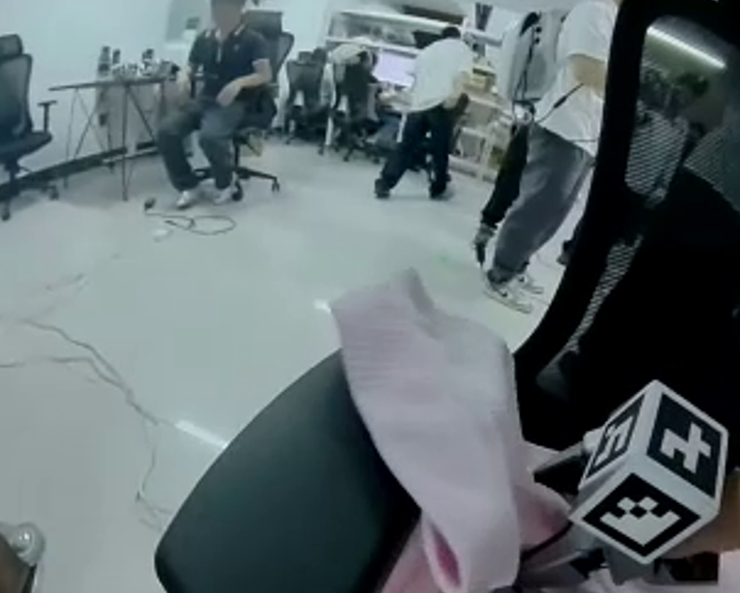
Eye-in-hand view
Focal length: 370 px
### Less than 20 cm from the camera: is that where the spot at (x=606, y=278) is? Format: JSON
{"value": false}

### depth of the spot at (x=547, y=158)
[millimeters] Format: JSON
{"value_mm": 1378}

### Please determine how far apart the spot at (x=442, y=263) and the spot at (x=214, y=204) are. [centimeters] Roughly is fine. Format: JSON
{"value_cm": 153}

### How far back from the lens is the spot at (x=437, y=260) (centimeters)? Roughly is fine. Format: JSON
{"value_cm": 227}

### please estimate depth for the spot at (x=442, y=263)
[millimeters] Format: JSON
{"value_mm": 2248}

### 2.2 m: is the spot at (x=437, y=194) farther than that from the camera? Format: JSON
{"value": true}

